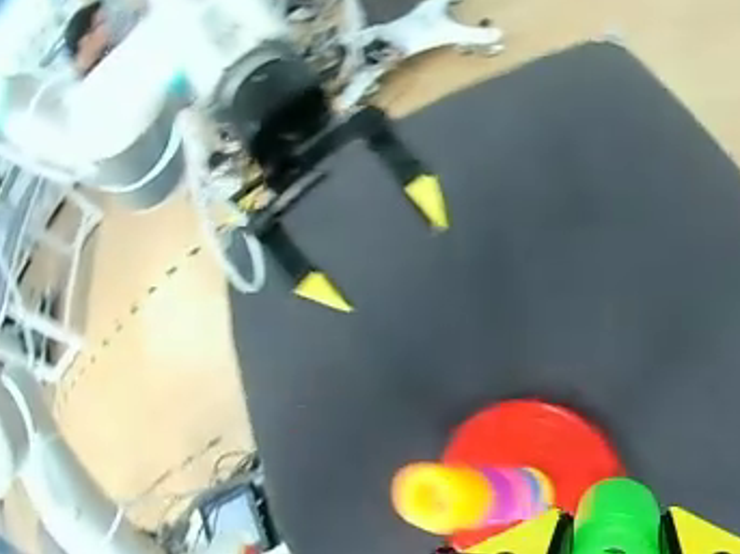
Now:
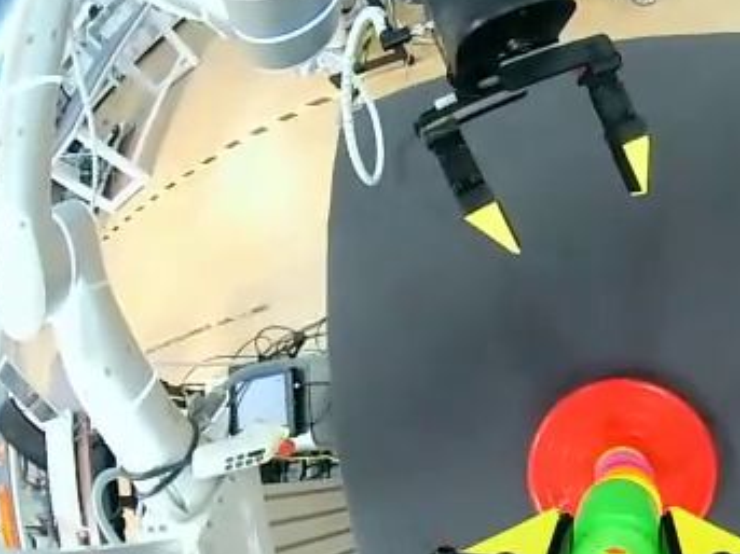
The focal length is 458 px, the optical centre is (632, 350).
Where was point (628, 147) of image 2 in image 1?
[411, 190]
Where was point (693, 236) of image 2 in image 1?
[539, 252]
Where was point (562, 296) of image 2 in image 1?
[434, 343]
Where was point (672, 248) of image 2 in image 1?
[521, 270]
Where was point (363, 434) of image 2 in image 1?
[302, 518]
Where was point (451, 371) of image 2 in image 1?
[359, 439]
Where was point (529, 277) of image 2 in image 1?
[403, 334]
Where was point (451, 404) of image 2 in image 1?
[366, 469]
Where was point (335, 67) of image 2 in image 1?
[225, 193]
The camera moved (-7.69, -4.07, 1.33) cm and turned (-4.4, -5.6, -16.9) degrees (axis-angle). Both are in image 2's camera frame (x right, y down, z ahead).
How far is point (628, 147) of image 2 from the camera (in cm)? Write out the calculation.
In image 1: (411, 190)
Lens distortion: too large to triangulate
Depth by eye ~ 26.3 cm
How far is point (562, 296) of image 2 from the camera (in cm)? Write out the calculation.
In image 1: (434, 343)
Lens distortion: too large to triangulate
Depth by eye ~ 44.1 cm
